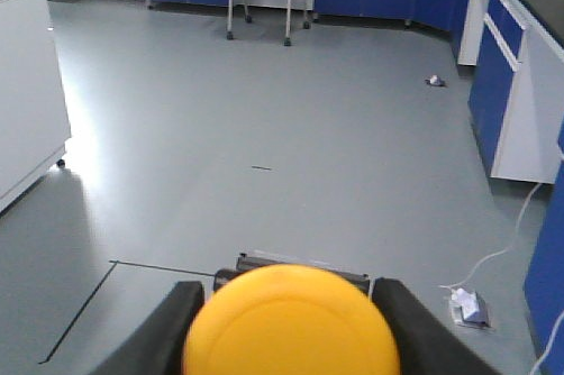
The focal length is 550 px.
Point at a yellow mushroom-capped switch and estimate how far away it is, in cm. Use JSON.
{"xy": [291, 363], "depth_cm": 9.0}
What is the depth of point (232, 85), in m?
3.276
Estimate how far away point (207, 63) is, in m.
3.641
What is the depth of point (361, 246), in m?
1.909
